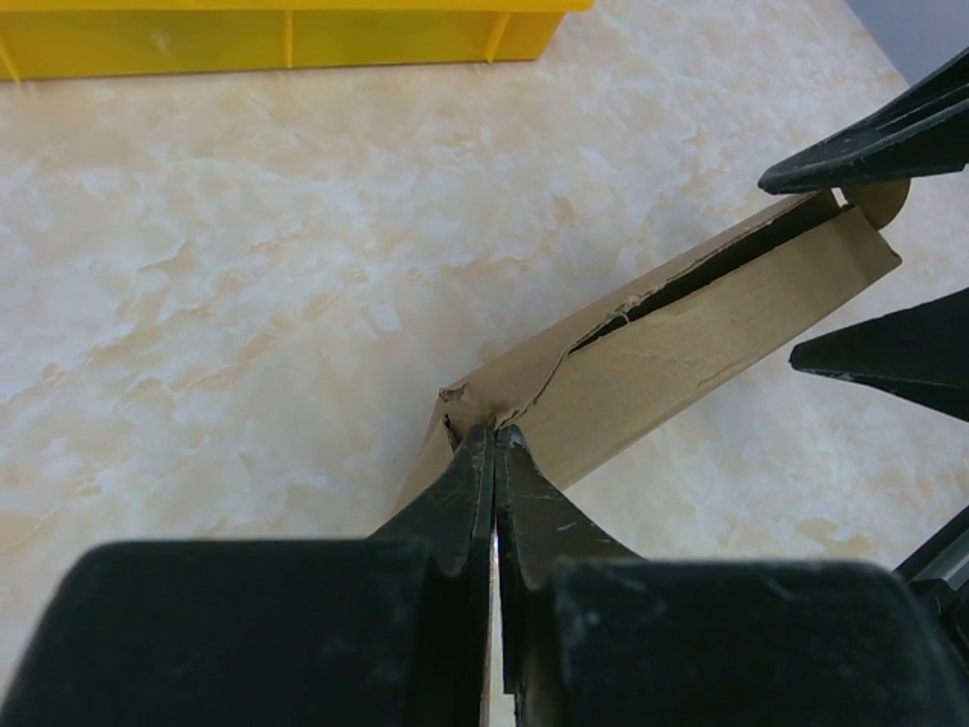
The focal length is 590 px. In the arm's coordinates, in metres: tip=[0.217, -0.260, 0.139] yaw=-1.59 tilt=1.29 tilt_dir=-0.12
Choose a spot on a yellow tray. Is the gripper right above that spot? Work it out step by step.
Yellow tray: at (52, 38)
Spot straight below the gripper: (404, 516)
Gap right in the picture ≈ -0.179 m
Gap up in the picture ≈ 0.198 m
Picture right, in the arm's axes = (cos(yaw), sin(yaw)) = (cos(-1.59), sin(-1.59)) = (-0.019, -1.000)
Picture up, in the arm's axes = (-sin(yaw), cos(yaw)) = (1.000, -0.019)
Move = gap right × picture right + gap up × picture up = -0.179 × (-0.019, -1.000) + 0.198 × (1.000, -0.019) = (0.201, 0.175) m
New position = tip + move = (0.217, -0.260) + (0.201, 0.175) = (0.418, -0.085) m
Length of the move = √(0.201² + 0.175²) = 0.267 m
Lined up (within 0.02 m)? 0.267 ≥ 0.02, so no
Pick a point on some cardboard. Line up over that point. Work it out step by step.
Cardboard: at (630, 359)
Spot straight below the gripper: (404, 516)
Gap right in the picture ≈ 0.039 m
Gap up in the picture ≈ 0.027 m
Picture right, in the arm's axes = (cos(yaw), sin(yaw)) = (cos(-1.59), sin(-1.59)) = (-0.019, -1.000)
Picture up, in the arm's axes = (-sin(yaw), cos(yaw)) = (1.000, -0.019)
Move = gap right × picture right + gap up × picture up = 0.039 × (-0.019, -1.000) + 0.027 × (1.000, -0.019) = (0.026, -0.040) m
New position = tip + move = (0.217, -0.260) + (0.026, -0.040) = (0.243, -0.300) m
Length of the move = √(0.026² + (-0.040)²) = 0.048 m
Already lined up (within 0.02 m)? 0.048 ≥ 0.02, so no
